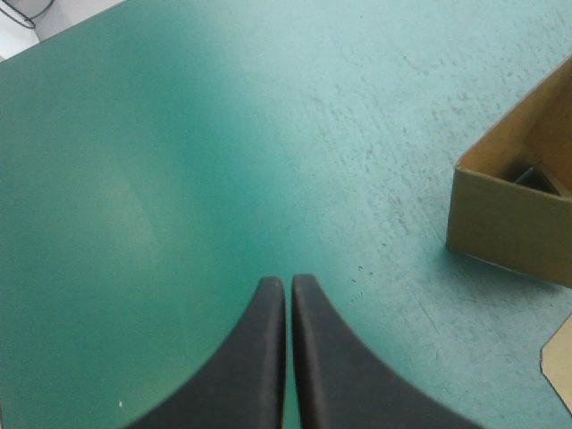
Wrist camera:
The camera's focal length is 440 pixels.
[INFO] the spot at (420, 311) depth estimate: 37.5cm
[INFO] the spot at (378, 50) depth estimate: 46.0cm
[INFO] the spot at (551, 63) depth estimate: 41.3cm
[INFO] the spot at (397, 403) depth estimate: 6.3cm
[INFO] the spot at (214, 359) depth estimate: 7.8cm
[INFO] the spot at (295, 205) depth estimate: 42.8cm
